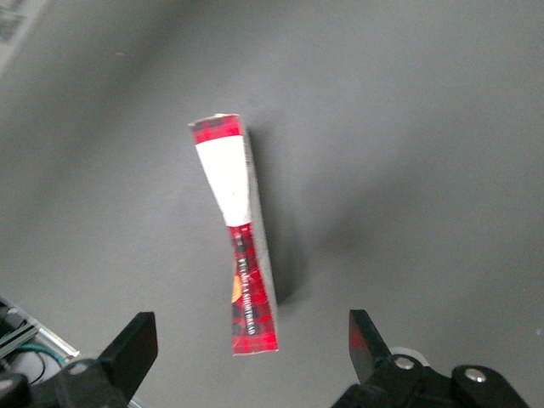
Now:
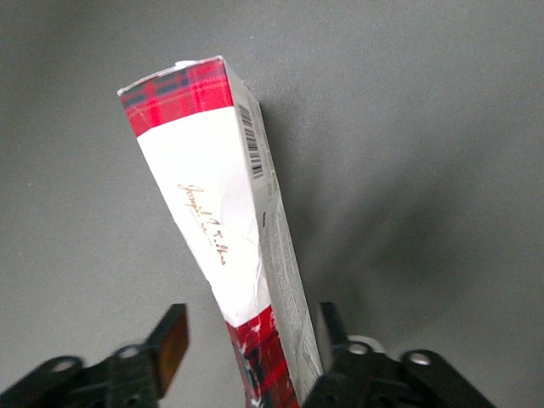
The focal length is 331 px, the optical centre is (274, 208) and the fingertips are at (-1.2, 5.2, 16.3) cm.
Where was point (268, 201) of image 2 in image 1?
[251, 180]
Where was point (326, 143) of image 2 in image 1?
[284, 154]
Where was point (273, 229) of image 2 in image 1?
[252, 196]
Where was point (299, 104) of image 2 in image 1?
[269, 130]
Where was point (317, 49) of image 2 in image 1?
[281, 102]
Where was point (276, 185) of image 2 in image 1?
[255, 174]
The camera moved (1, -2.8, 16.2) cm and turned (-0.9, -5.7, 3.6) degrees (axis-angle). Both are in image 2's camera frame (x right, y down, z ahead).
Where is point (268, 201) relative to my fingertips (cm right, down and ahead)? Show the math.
In image 1: (251, 180)
Lens distortion: small
Without the rotation = (251, 180) rotated by (0.9, 5.7, -3.6) degrees = (282, 175)
Shift in y = 175 - 201 = -26 px
Pixels from centre = 175 - 208 = -33 px
Depth = (focal length * move down - pixels from centre * move ahead) / shift = (331 * (-2.8) - (-33) * 16.2) / (-26) = (-926.8 - (-534.6)) / (-26) = -392.2 / (-26) = 15.1 cm
Right of the camera = (x - centre x) * depth / focal length = (268 - 274) * 15.1 / 331 = -0.3 cm
Down from the camera = (y - centre y) * depth / focal length = (201 - 208) * 15.1 / 331 = -0.3 cm
Offset = (right, down, depth) - fingertips = (-0.3, -0.3, 15.1) - (-1.2, 5.2, 16.3) = (0.9, -5.5, -1.2) cm
Between the fingers? no
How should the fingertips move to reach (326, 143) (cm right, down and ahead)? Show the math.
In image 1: (284, 154)
Lens distortion: small, but the shift is too small to rely on once the turn is undone
Estimated depth ~ 21.4 cm
Right of the camera = (x - centre x) * depth / focal length = (326 - 274) * 21.4 / 331 = 3.4 cm
Down from the camera = (y - centre y) * depth / focal length = (143 - 208) * 21.4 / 331 = -4.2 cm
Offset = (right, down, depth) - fingertips = (3.4, -4.2, 21.4) - (-1.2, 5.2, 16.3) = (4.6, -9.4, 5.1) cm
Between the fingers? no
